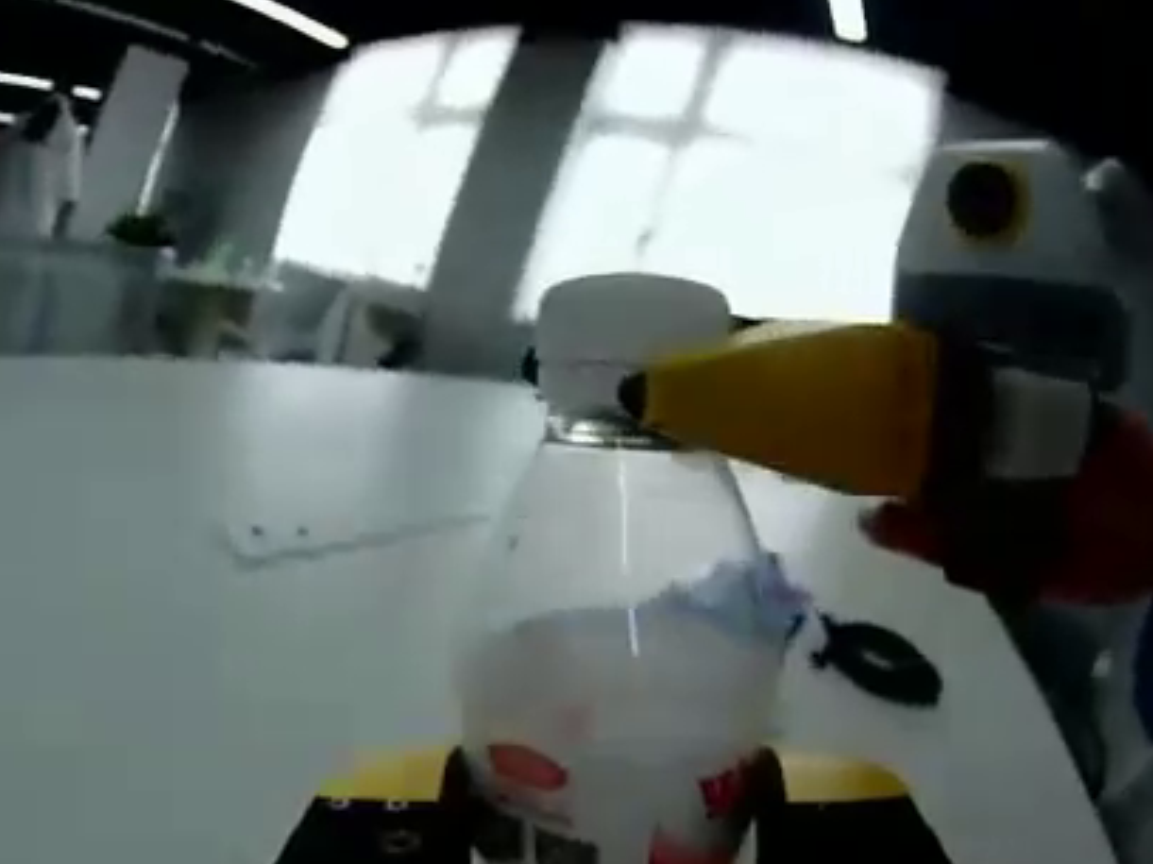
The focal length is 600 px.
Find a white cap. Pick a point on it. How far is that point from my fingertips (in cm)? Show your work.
Where the fingertips would meet: pixel (583, 726), depth ≈ 12.4 cm
White cap: pixel (601, 324), depth ≈ 8.8 cm
Forward = object depth - fingertip depth = 8.8 - 12.4 = -3.6 cm
Right of the fingertips ≈ 0.4 cm
Down from the fingertips ≈ -7.6 cm
Distance = sqrt(forward^2 + right^2 + down^2) = sqrt((-3.6)^2 + 0.4^2 + (-7.6)^2) = 8.4 cm
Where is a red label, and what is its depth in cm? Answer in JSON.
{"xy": [519, 763], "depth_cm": 8.7}
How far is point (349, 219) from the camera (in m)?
3.40
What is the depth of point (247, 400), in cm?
63.6
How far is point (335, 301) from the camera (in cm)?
274.3
